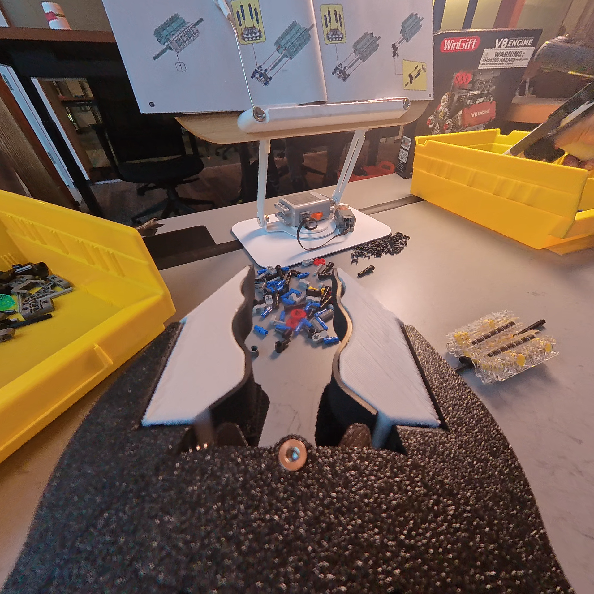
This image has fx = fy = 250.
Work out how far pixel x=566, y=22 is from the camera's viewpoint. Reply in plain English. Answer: That's 301.1 centimeters.
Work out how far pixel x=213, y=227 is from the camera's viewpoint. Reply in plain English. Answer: That's 43.0 centimeters.
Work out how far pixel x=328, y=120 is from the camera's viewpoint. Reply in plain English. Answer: That's 26.9 centimeters.
